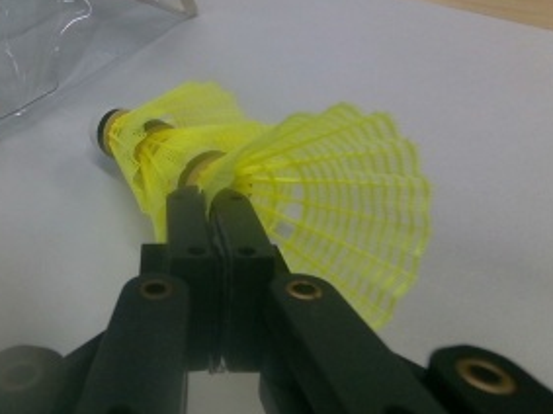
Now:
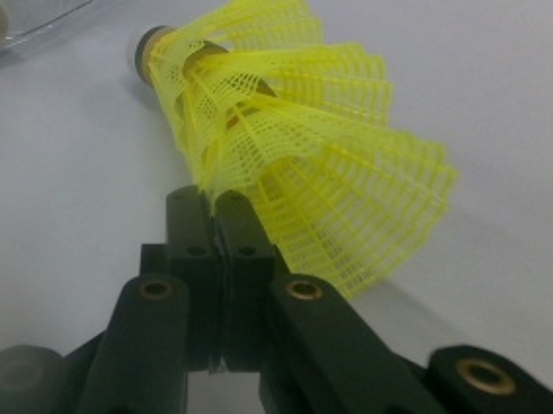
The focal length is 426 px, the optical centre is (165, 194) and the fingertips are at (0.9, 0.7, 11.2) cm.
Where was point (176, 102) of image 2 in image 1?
[137, 170]
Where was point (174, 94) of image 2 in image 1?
[134, 164]
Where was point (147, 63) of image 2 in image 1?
[108, 139]
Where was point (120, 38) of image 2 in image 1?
[82, 118]
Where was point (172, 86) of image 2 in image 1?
[132, 158]
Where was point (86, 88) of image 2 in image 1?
[55, 162]
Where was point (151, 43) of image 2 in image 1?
[110, 122]
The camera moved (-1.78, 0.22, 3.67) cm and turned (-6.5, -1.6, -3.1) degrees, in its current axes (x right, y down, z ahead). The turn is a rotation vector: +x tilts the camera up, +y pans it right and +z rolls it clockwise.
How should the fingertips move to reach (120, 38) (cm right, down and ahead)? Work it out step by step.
Match in image 1: (82, 118)
Lens distortion: small
Without the rotation = (82, 118) rotated by (6.5, 1.6, 3.1) degrees = (98, 63)
Shift in y = 63 − 38 = 25 px
Pixels from centre = 63 − 194 = -131 px
Depth = (focal length × move down − pixels from centre × move ahead) / shift = (426 × 0.22 − (-131) × 3.67) / 25 = (93.72 − (-480.77)) / 25 = 574.49 / 25 = 23.0 cm
Right of the camera = (x − centre x) × depth / focal length = (120 − 165) × 23.0 / 426 = -2.4 cm
Down from the camera = (y − centre y) × depth / focal length = (38 − 194) × 23.0 / 426 = -8.4 cm
From the fingertips = (right, down, depth) − fingertips = (-2.4, -8.4, 23.0) − (0.9, 0.7, 11.2) = (-3.3, -9.1, 11.8) cm
Would closing now pinch that exact spot? no
